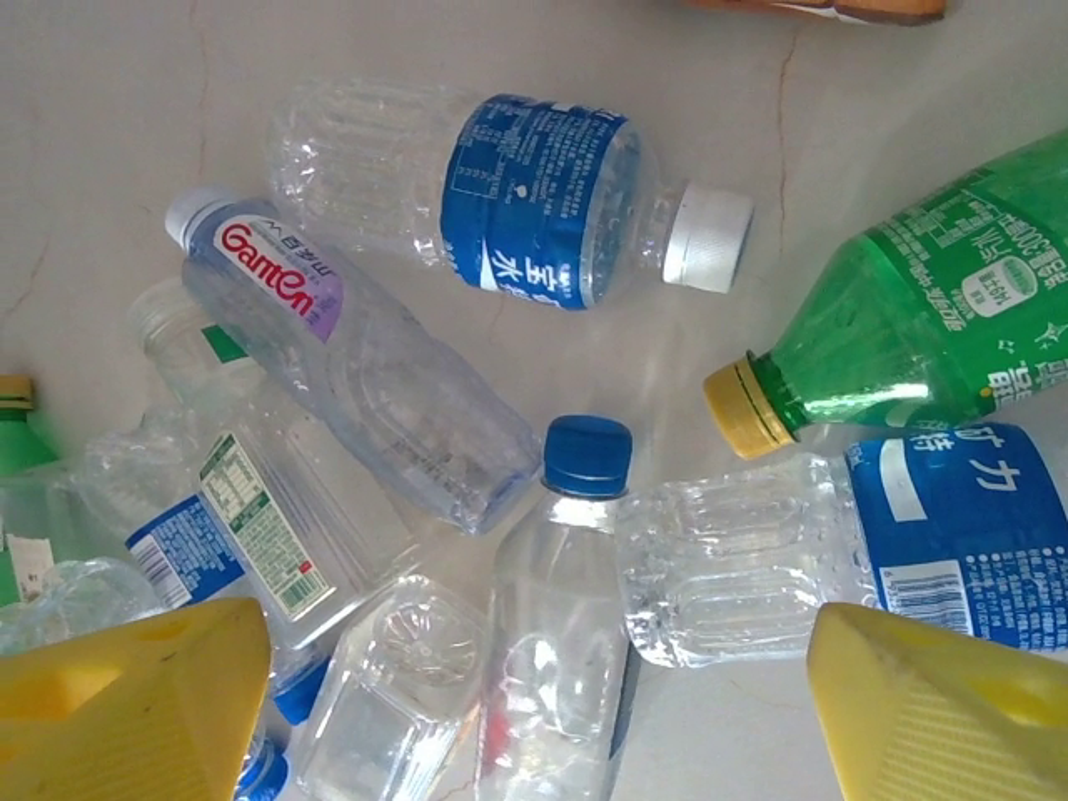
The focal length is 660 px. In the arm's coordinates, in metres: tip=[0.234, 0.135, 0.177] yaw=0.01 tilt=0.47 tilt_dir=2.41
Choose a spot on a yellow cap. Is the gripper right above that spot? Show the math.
Yellow cap: at (743, 413)
Where the gripper would land: (692, 427)
Offset right in the picture ~ 0.020 m
Offset up in the picture ~ 0.014 m
Picture right, in the arm's axes = (cos(yaw), sin(yaw)) = (cos(0.01), sin(0.01)) = (1.000, 0.010)
Picture up, in the arm's axes = (-sin(yaw), cos(yaw)) = (-0.010, 1.000)
Move = offset right * picture right + offset up * picture up = 0.020 * (1.000, 0.010) + 0.014 * (-0.010, 1.000) = (0.020, 0.014) m
Target = tip + move = (0.234, 0.135) + (0.020, 0.014) = (0.254, 0.149) m
Length of the move = sqrt(0.020**2 + 0.014**2) = 0.024 m
Lined up (within 0.02 m)? 0.024 >= 0.02, so no
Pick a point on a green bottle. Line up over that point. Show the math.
Green bottle: at (931, 324)
Where the gripper would land: (692, 427)
Offset right in the picture ~ 0.065 m
Offset up in the picture ~ 0.042 m
Picture right, in the arm's axes = (cos(yaw), sin(yaw)) = (cos(0.01), sin(0.01)) = (1.000, 0.010)
Picture up, in the arm's axes = (-sin(yaw), cos(yaw)) = (-0.010, 1.000)
Move = offset right * picture right + offset up * picture up = 0.065 * (1.000, 0.010) + 0.042 * (-0.010, 1.000) = (0.065, 0.043) m
Target = tip + move = (0.234, 0.135) + (0.065, 0.043) = (0.299, 0.178) m
Length of the move = sqrt(0.065**2 + 0.043**2) = 0.078 m
Lined up before moving (within 0.02 m)? 0.078 >= 0.02, so no
